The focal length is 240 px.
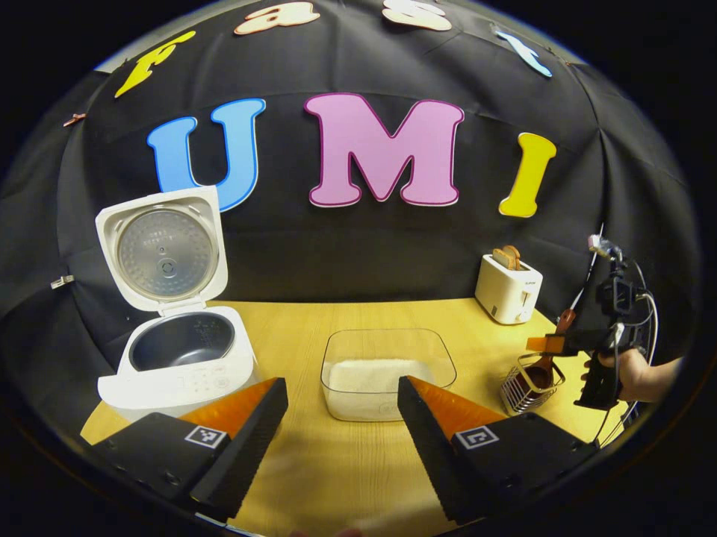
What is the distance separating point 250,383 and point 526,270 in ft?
2.20

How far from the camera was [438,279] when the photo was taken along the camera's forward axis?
650mm

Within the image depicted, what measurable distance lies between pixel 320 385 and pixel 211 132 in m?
0.67

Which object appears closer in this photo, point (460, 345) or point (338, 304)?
point (460, 345)

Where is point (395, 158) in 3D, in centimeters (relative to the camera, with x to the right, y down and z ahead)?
(8.4, -27.2, 46.8)

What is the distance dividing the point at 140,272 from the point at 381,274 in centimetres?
57.2

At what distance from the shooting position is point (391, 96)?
0.39 m

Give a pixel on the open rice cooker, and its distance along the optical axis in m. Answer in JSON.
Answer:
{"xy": [180, 358], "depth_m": 0.354}

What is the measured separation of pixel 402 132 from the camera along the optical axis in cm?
43.3

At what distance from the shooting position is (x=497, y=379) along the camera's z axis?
381mm

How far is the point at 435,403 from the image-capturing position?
10.1 cm

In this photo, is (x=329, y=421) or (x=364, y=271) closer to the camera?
(x=329, y=421)

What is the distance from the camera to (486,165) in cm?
47.6

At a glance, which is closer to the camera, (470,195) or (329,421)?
(329,421)

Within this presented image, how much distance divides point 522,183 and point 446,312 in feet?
1.54

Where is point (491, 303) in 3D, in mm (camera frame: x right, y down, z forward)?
(372, 106, 591)

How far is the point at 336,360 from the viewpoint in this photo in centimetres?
41.8

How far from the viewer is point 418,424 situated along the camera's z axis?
0.305ft
